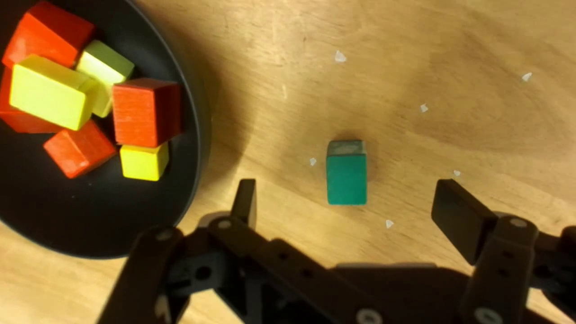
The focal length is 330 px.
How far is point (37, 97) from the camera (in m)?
0.188
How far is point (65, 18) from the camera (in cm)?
20.2
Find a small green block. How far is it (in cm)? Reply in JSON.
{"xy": [346, 177], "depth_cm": 20.0}
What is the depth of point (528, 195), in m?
0.220
